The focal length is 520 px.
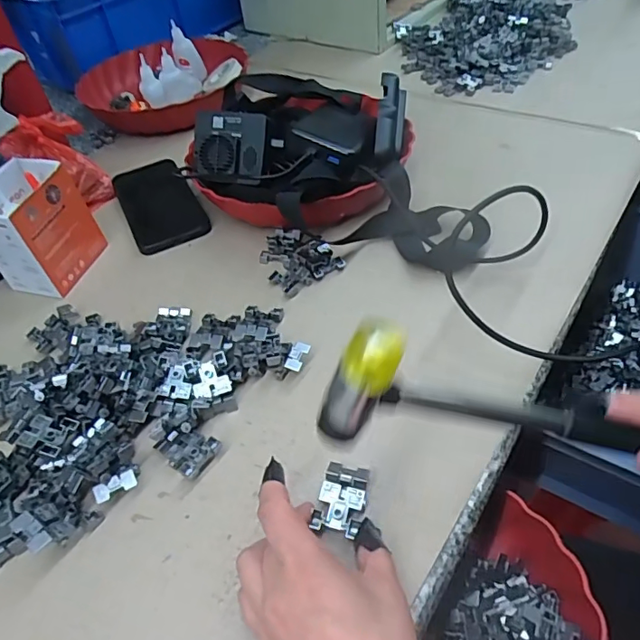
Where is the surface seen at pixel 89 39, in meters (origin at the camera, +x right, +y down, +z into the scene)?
(-0.368, -0.448, 0.835)

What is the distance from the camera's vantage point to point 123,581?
324 mm

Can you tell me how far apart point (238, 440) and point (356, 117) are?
0.394 metres

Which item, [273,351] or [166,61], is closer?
[273,351]

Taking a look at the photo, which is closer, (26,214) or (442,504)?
(442,504)

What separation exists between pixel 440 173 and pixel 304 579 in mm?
529

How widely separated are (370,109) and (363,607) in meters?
0.554

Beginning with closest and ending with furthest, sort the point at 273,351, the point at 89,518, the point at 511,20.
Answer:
the point at 89,518, the point at 273,351, the point at 511,20

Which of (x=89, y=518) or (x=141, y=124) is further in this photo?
(x=141, y=124)

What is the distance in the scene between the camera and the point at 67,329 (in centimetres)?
46.2

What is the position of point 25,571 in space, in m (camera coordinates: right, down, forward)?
(-0.188, 0.160, 0.334)

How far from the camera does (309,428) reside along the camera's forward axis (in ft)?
1.252

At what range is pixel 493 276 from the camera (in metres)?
0.470

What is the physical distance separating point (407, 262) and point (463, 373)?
0.456 feet

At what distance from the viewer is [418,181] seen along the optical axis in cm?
66.1

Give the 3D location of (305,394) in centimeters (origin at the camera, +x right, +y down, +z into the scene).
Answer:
(-1.1, 5.7, 40.2)

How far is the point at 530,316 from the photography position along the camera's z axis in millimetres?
436

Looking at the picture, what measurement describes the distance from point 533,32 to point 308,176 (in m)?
0.535

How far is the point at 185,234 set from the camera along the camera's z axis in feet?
1.847

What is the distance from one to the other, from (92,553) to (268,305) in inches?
9.28

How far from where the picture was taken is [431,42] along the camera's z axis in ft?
2.753

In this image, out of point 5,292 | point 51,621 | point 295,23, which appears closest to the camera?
point 51,621

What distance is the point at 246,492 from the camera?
0.352 meters
